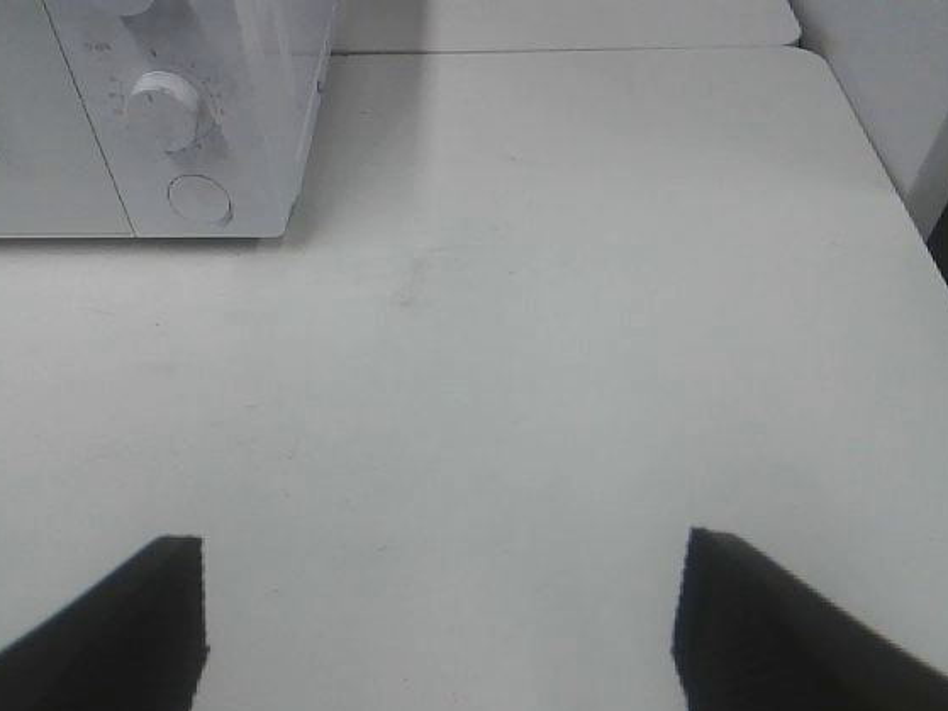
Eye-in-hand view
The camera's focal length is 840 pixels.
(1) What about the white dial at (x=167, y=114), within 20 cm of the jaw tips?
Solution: nope
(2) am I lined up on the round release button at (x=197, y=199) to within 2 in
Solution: nope
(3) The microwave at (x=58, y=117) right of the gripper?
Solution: nope
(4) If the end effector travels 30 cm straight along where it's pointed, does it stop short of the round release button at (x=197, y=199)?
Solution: yep
